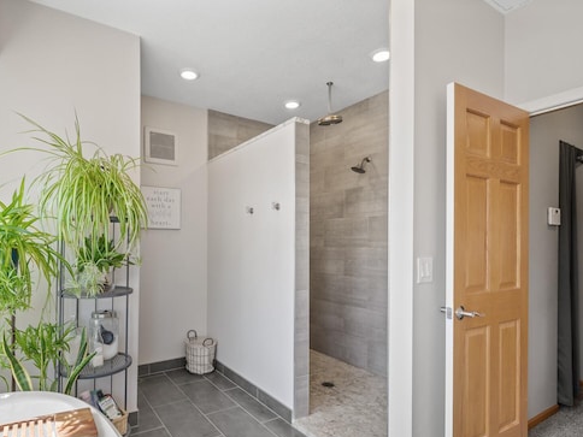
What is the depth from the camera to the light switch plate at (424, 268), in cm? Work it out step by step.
Opposite edges: (424, 256), (424, 283)
Real size across the view ≈ 13.1 cm
Apparent size = 283 − 256 = 27 px
Focal length ≈ 360 px
Depth = focal length × real size / apparent size = 360 × 13.1 / 27 = 174.7 cm
